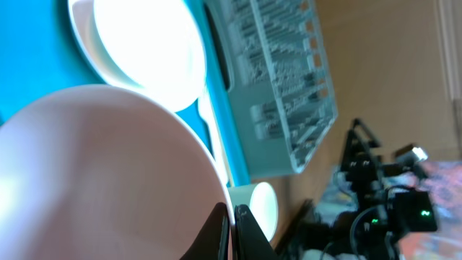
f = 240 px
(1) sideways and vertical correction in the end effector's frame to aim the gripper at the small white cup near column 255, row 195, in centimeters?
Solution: You'd move 3.1 centimeters right and 13.3 centimeters down.
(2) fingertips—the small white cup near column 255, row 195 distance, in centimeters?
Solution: That's about 21.2 centimeters.
